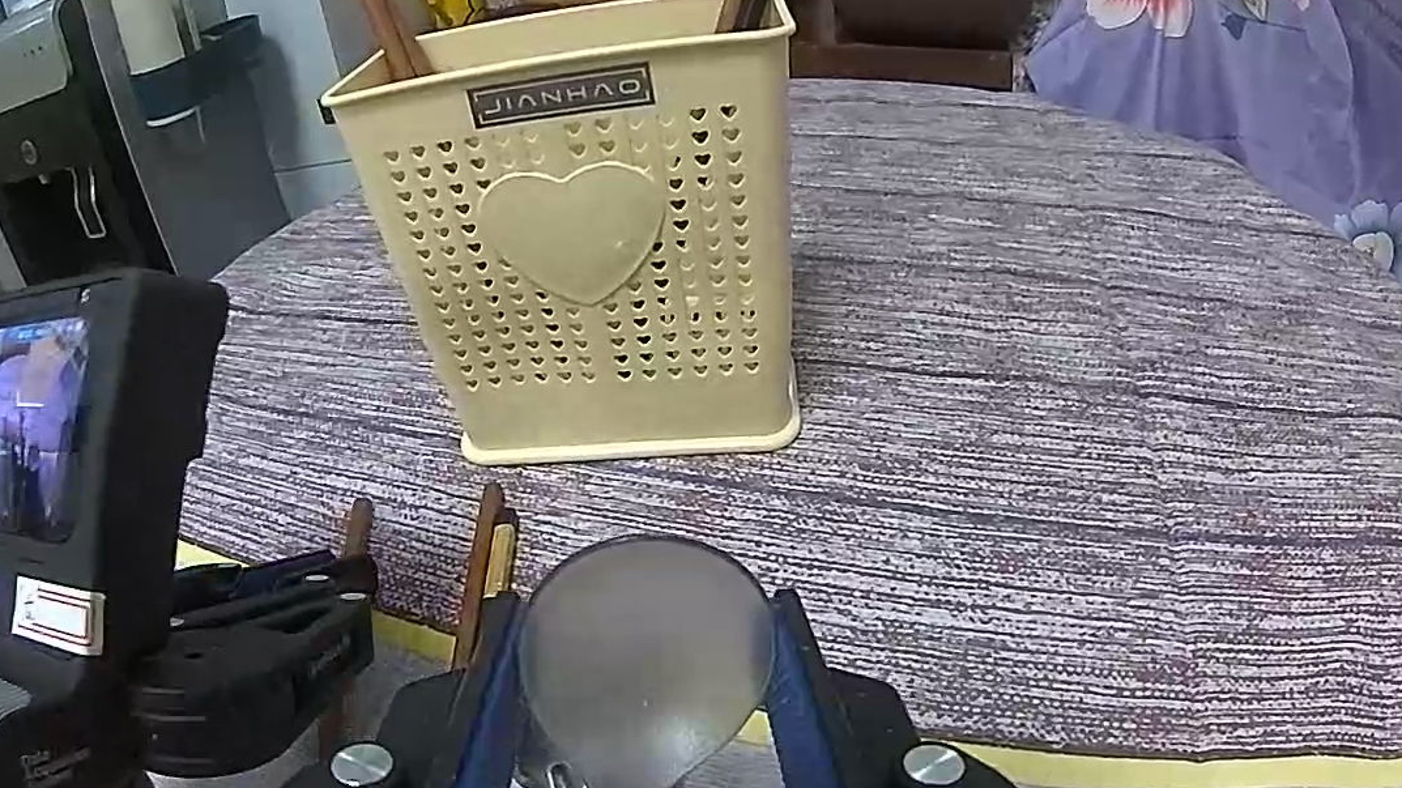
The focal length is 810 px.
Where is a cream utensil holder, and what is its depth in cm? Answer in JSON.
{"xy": [575, 194], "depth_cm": 23.4}
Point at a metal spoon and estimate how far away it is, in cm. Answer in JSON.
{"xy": [647, 642], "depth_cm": 10.8}
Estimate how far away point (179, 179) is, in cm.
85.6
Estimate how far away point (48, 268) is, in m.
0.894
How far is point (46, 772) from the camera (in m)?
0.095
